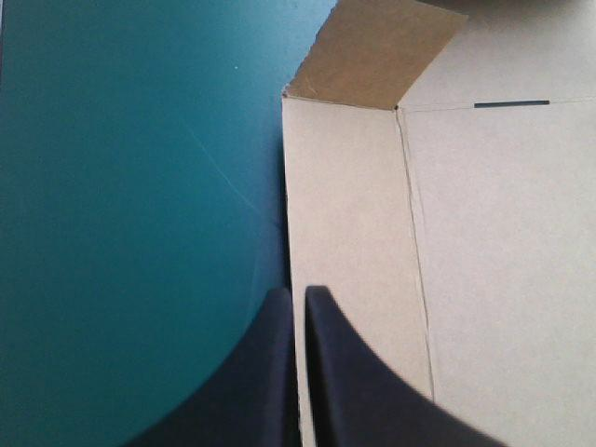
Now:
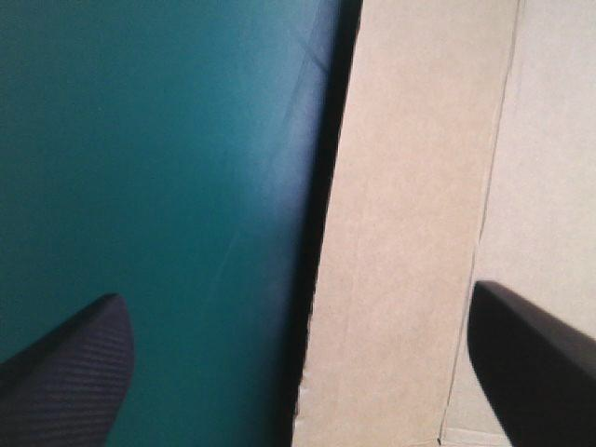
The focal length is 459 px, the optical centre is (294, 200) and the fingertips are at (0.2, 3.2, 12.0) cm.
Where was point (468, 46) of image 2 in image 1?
[374, 189]
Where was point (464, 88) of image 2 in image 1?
[377, 217]
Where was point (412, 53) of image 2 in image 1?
[330, 205]
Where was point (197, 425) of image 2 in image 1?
out of view
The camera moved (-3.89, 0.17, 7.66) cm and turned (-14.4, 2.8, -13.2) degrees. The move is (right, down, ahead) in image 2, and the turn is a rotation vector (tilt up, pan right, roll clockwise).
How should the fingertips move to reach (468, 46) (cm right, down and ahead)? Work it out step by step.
In image 1: (374, 189)
Lens distortion: small
With the camera's turn undone = (374, 189) rotated by (14.4, -2.8, 13.2) degrees = (367, 89)
Disparity in x = 367 - 468 = -101 px
Pixels from centre = 367 - 294 = 73 px
Depth = (focal length * move right - pixels from centre * move ahead) / disparity = (459 * (-3.89) - 73 * 7.66) / (-101) = (-1785.51 - 559.18) / (-101) = -2344.69 / (-101) = 23.2 cm
Right of the camera = (x - centre x) * depth / focal length = (468 - 294) * 23.2 / 459 = 8.8 cm
Down from the camera = (y - centre y) * depth / focal length = (46 - 200) * 23.2 / 459 = -7.8 cm
Offset = (right, down, depth) - fingertips = (8.8, -7.8, 23.2) - (0.2, 3.2, 12.0) = (8.6, -11.0, 11.2) cm
Between the fingers? no
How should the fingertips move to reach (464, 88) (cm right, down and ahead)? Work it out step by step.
In image 1: (377, 217)
Lens distortion: small
With the camera's turn undone = (377, 217) rotated by (14.4, -2.8, 13.2) degrees = (363, 118)
Disparity in x = 363 - 464 = -101 px
Pixels from centre = 363 - 294 = 69 px
Depth = (focal length * move right - pixels from centre * move ahead) / disparity = (459 * (-3.89) - 69 * 7.66) / (-101) = (-1785.51 - 528.54) / (-101) = -2314.05 / (-101) = 22.9 cm
Right of the camera = (x - centre x) * depth / focal length = (464 - 294) * 22.9 / 459 = 8.5 cm
Down from the camera = (y - centre y) * depth / focal length = (88 - 200) * 22.9 / 459 = -5.6 cm
Offset = (right, down, depth) - fingertips = (8.5, -5.6, 22.9) - (0.2, 3.2, 12.0) = (8.3, -8.8, 10.9) cm
Between the fingers? no
